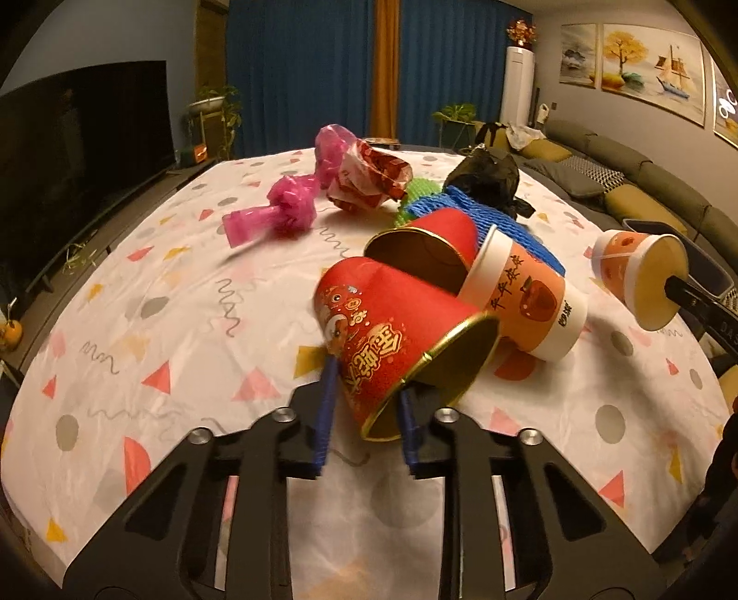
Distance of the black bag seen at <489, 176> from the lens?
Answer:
about 0.28 m
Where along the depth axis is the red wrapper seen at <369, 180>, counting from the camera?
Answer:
about 0.28 m
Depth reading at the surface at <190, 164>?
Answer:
about 1.58 m
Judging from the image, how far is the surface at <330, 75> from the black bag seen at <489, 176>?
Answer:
about 3.15 m
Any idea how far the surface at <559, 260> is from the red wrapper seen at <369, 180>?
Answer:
about 0.24 m
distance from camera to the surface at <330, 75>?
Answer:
about 2.41 m
